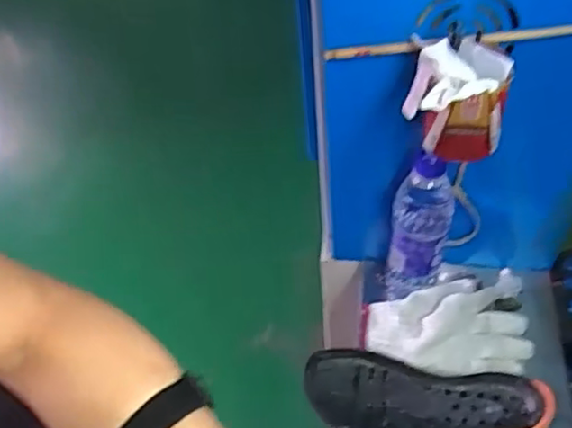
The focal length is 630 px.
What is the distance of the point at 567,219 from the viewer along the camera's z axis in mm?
722

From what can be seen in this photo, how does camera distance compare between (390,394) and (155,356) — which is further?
(390,394)

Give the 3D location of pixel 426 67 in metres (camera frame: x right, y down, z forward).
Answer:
(0.117, -0.122, 0.518)

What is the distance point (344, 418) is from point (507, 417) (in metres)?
0.171

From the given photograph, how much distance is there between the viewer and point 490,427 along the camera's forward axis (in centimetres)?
64.4

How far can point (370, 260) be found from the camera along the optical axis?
2.681 feet

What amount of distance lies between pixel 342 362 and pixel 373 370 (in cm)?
3.5

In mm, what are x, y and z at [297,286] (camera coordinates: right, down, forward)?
(51, 310, 2680)

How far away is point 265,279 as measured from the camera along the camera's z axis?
106.86 inches

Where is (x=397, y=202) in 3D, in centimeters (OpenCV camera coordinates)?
(12.4, -1.2, 69.1)

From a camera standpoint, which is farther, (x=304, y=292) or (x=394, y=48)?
(x=304, y=292)

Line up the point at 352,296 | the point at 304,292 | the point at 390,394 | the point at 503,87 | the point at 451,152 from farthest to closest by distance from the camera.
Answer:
1. the point at 304,292
2. the point at 352,296
3. the point at 390,394
4. the point at 451,152
5. the point at 503,87

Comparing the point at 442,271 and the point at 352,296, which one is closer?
the point at 442,271

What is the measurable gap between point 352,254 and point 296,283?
188.6 centimetres

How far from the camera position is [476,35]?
537 mm

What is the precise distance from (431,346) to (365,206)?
0.619ft

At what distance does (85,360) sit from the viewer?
1.219 ft

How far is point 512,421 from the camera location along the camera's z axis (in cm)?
64.2

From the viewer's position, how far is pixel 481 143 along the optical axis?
0.540 m

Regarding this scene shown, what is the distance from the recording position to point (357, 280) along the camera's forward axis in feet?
2.751

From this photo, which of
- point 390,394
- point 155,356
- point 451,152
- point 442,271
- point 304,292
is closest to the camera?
point 155,356

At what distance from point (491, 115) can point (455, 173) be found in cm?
15.0

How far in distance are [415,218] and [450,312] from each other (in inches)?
4.46
